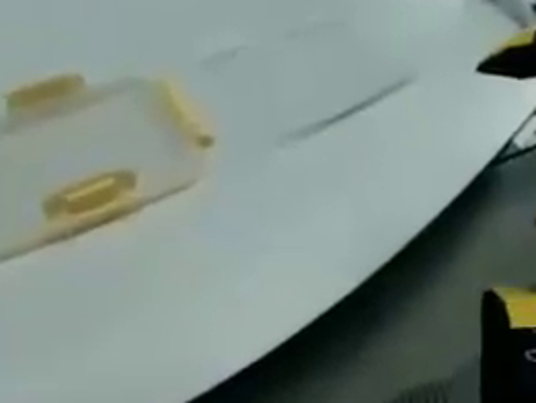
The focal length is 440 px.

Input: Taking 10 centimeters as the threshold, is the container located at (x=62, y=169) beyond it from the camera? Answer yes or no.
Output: Yes.
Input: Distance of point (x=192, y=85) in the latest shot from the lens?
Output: 34.5 centimeters.
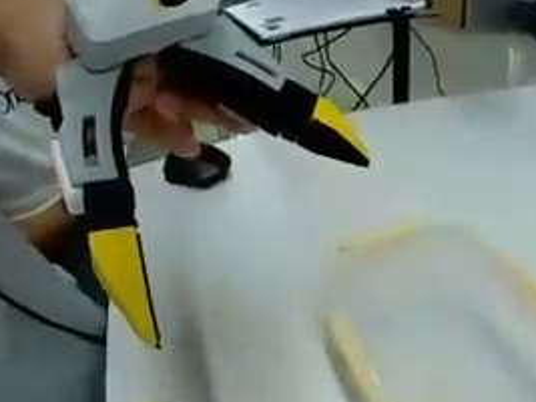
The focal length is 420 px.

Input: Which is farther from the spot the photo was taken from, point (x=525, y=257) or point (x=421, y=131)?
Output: Point (x=421, y=131).
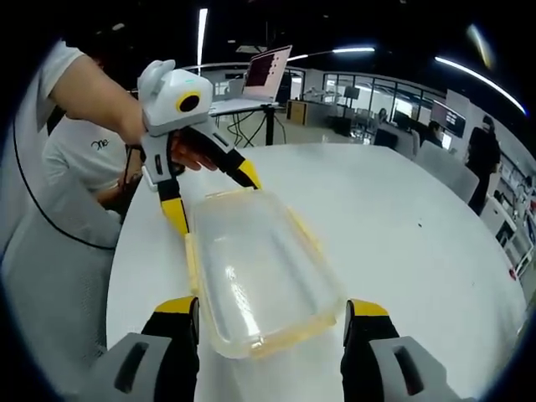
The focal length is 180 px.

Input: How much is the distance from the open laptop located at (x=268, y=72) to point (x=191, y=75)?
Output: 56.6 centimeters.
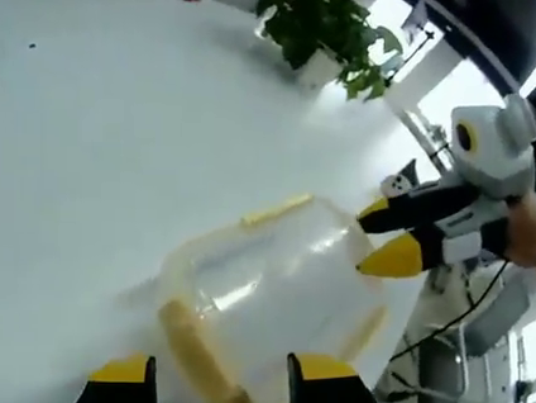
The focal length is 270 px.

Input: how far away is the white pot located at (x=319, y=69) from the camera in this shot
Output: 54.8 centimeters.
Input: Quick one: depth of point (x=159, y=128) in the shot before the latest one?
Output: 14.8 centimeters.
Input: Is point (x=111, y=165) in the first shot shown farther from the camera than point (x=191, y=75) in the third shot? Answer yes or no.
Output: Yes.
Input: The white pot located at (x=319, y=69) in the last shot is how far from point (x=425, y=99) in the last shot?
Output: 500.8 centimeters.
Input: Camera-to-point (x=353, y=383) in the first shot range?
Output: 23.8 centimeters.
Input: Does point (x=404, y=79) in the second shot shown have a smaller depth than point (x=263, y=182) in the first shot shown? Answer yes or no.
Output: No.
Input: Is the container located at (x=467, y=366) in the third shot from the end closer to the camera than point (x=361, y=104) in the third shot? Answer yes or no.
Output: Yes.
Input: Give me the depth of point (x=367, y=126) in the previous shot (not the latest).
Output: 394.2 centimeters.
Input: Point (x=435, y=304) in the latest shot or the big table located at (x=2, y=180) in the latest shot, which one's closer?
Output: The big table located at (x=2, y=180) in the latest shot.
